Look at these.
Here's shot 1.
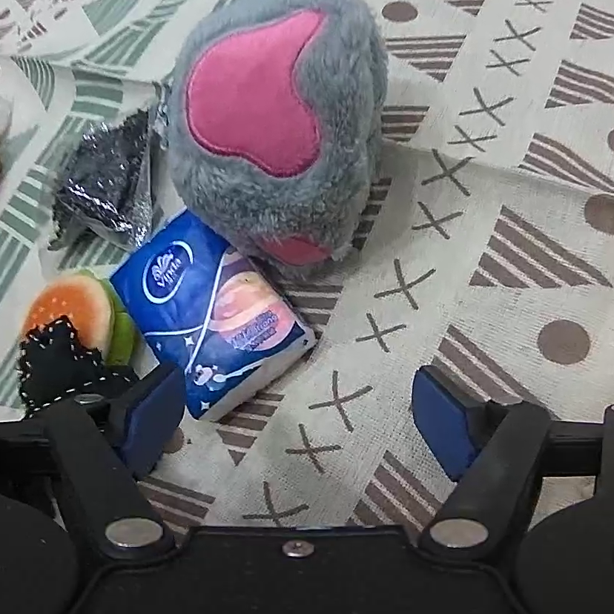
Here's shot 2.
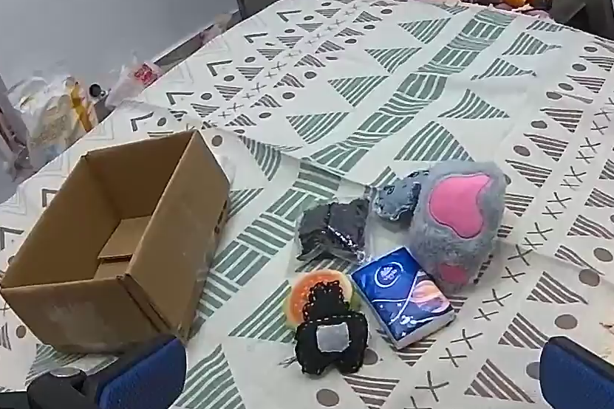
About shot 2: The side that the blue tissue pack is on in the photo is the right.
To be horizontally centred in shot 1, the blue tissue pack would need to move right.
